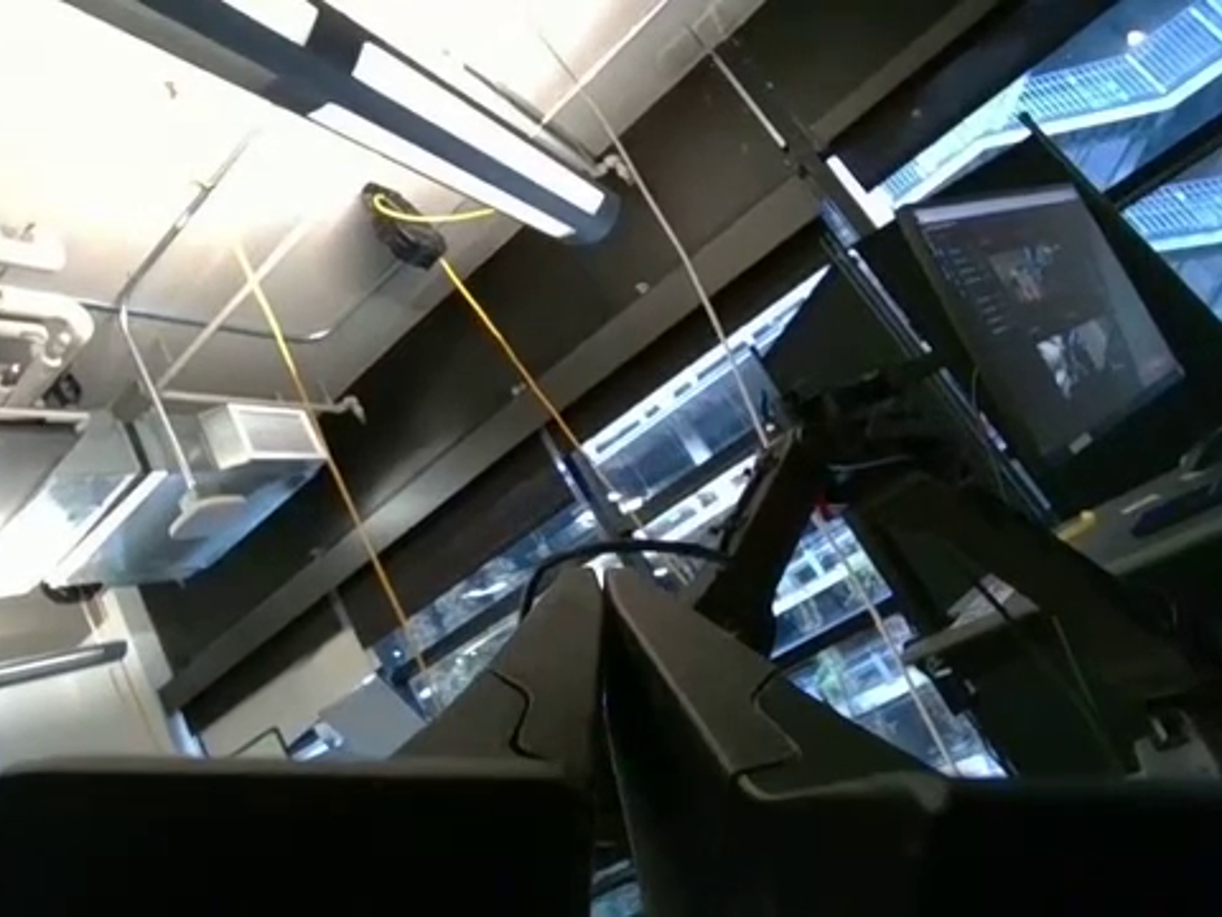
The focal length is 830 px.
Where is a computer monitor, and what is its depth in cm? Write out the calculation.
Position in the image: (1050, 319)
Edges: (972, 202), (1105, 430)
Size in pixels = √((1105 − 972)² + (430 − 202)²) = 264 px
Physical size ≈ 36.0 cm
Distance from the camera = focal length × physical size / size in pixels = 830 × 36.0 / 264 = 113.2 cm
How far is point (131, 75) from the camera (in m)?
2.360
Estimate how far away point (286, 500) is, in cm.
435.0
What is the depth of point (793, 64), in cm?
315.1
